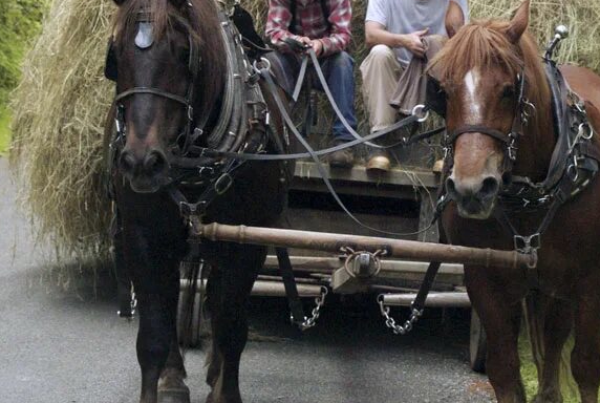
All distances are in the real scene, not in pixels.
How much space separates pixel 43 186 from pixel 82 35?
99cm

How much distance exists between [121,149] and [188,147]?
47cm

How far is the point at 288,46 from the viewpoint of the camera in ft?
24.8

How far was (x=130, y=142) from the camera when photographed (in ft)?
18.3

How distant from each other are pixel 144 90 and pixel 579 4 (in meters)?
3.81

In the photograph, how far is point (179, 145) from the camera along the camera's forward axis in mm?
5985

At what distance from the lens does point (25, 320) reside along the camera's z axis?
29.1 feet

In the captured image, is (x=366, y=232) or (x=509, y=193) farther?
(x=366, y=232)

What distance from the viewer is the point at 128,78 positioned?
5734mm

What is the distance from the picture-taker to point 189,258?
6715 millimetres

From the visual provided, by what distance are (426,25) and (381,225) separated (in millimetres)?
1282

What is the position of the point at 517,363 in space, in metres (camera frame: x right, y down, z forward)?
(0.99, 0.74, 6.25)

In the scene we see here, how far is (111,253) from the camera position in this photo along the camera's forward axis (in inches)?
361

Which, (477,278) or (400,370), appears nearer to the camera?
(477,278)

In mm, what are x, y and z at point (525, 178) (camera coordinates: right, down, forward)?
(956, -96, 5771)

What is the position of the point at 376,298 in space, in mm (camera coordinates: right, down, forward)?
(495, 628, 8891)

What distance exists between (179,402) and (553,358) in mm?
1910

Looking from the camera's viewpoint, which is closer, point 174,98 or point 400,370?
point 174,98

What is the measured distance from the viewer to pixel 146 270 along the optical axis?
619 cm

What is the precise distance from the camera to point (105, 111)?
843cm

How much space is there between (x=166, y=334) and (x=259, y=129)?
3.49ft
